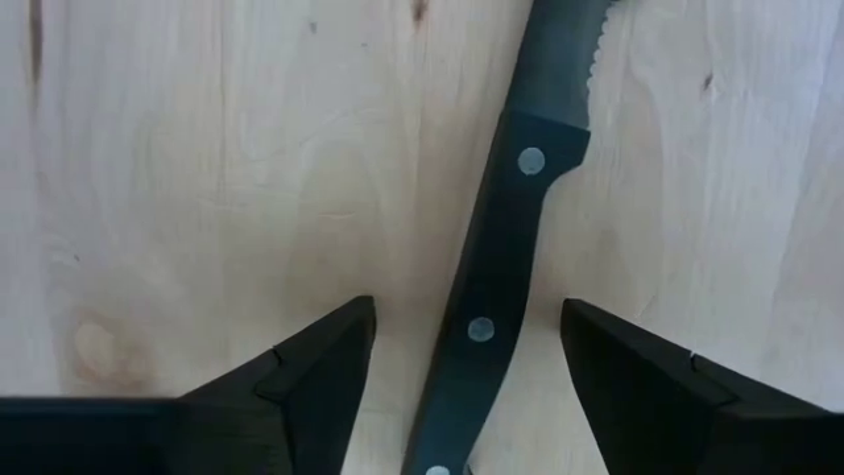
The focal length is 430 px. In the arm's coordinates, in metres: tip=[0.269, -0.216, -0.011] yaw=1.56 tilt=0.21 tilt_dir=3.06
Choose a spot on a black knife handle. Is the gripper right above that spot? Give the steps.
Black knife handle: at (487, 317)
Where the gripper would land: (465, 316)
Gap right in the picture ≈ 0.004 m
Gap up in the picture ≈ 0.003 m
Picture right, in the arm's axes = (cos(yaw), sin(yaw)) = (cos(1.56), sin(1.56)) = (0.011, 1.000)
Picture up, in the arm's axes = (-sin(yaw), cos(yaw)) = (-1.000, 0.011)
Move = gap right * picture right + gap up * picture up = 0.004 * (0.011, 1.000) + 0.003 * (-1.000, 0.011) = (-0.003, 0.004) m
New position = tip + move = (0.269, -0.216) + (-0.003, 0.004) = (0.266, -0.212) m
Distance to move = sqrt((-0.003)^2 + 0.004^2) = 0.005 m
Lined up (within 0.02 m)? 0.005 < 0.02, so yes
